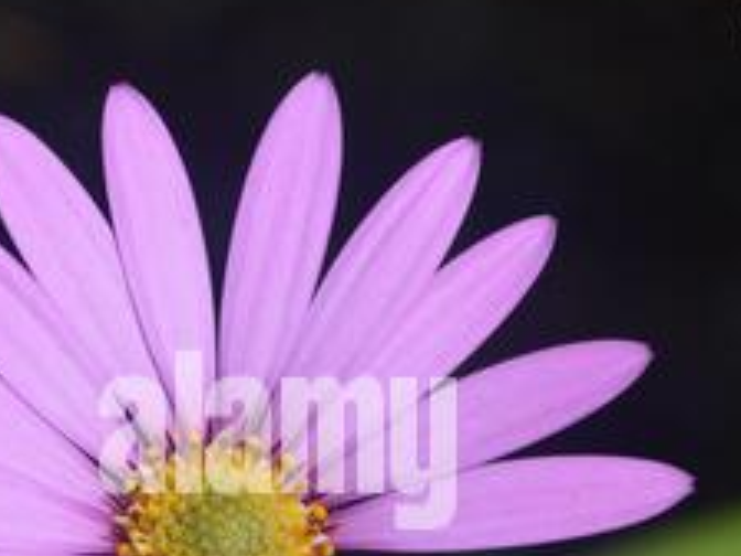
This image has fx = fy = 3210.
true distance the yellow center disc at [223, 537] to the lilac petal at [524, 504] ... 32 mm.
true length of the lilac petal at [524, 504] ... 24 mm.
